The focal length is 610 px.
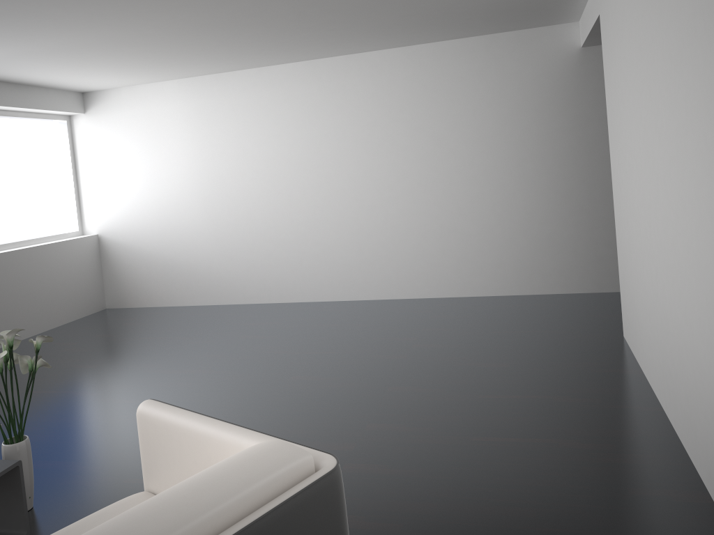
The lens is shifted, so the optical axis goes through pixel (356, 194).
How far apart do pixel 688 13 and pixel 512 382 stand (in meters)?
2.35

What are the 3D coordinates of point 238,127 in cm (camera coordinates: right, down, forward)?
(-126, -70, 654)

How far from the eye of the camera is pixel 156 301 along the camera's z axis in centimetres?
694

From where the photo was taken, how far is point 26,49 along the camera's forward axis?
15.5ft

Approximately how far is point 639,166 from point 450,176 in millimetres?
2824

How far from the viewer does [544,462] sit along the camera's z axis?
268cm

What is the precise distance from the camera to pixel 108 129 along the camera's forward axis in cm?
696

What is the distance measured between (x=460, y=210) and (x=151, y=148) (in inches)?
136

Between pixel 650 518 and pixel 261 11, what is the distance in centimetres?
362

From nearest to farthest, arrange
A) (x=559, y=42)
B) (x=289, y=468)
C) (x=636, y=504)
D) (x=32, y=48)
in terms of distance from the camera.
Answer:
1. (x=289, y=468)
2. (x=636, y=504)
3. (x=32, y=48)
4. (x=559, y=42)

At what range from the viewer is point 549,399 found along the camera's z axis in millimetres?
3355

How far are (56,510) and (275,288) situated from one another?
12.9ft

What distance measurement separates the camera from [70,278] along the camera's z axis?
661cm

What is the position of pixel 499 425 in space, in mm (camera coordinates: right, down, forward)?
(716, 1167, 3085)

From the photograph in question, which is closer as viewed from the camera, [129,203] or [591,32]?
[591,32]

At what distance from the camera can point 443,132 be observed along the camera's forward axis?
5973mm

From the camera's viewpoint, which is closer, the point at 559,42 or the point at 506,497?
the point at 506,497

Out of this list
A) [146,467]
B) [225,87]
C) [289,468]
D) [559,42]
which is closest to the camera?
[289,468]

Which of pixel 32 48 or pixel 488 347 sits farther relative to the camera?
pixel 32 48

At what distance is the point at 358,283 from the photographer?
20.7ft

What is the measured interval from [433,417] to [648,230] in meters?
1.48

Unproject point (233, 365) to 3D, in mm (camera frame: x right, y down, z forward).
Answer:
(-901, 1257, 4495)

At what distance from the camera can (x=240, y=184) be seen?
6.57m
